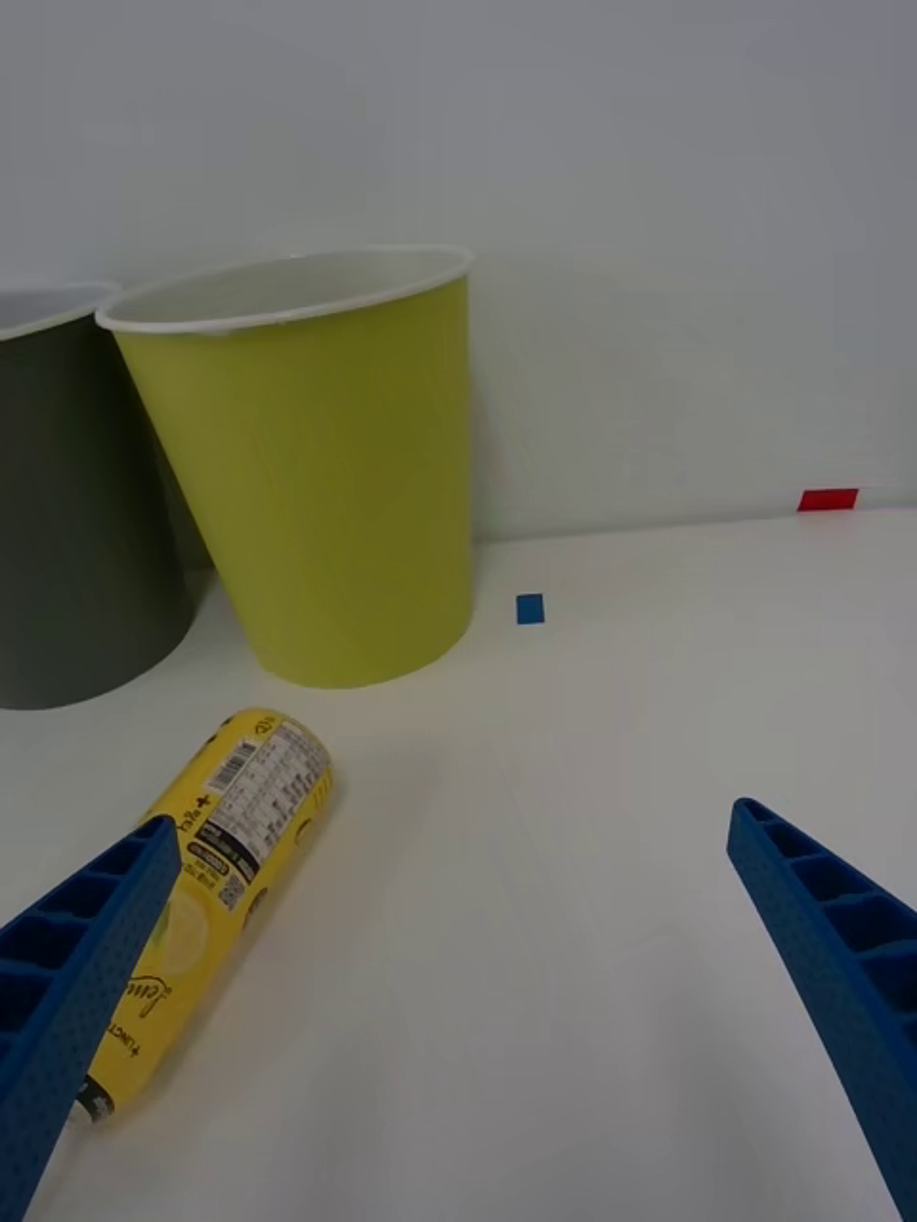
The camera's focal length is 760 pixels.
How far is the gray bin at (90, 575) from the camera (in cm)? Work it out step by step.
Actual size ≈ 27.0 cm
Edges: (96, 285), (96, 694)
Apparent size = 694 − 285 = 409 px
Distance = focal length × actual size ÷ apparent size = 760 × 27.0 ÷ 409 = 50.2 cm
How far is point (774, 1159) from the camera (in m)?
0.24
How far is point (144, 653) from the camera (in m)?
0.51
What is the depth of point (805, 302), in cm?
51.2
